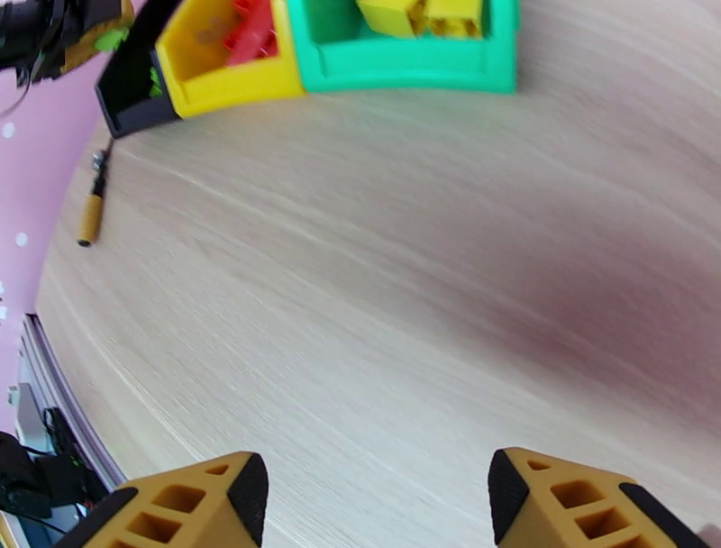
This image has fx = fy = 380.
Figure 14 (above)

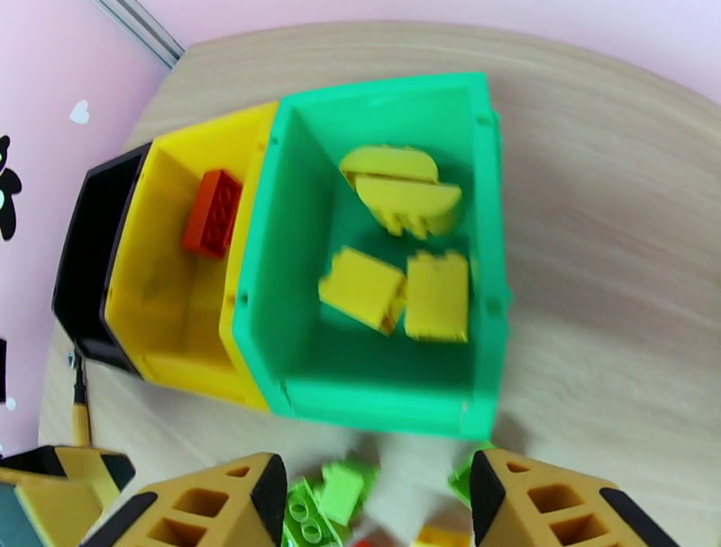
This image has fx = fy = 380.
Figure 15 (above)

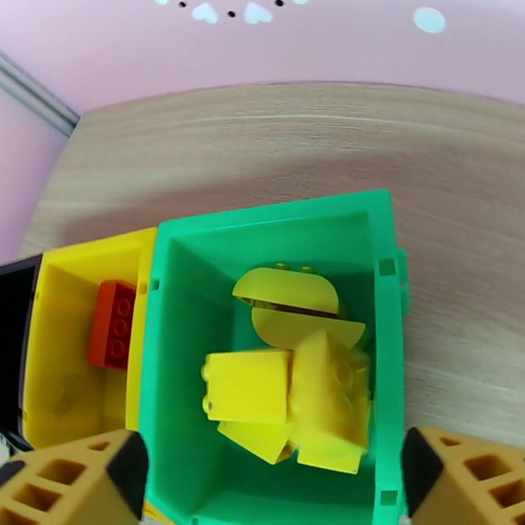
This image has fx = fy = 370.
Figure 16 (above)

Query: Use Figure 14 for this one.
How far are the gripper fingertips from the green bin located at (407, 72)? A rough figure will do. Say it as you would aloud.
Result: eighteen centimetres
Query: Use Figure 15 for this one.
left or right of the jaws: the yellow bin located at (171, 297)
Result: left
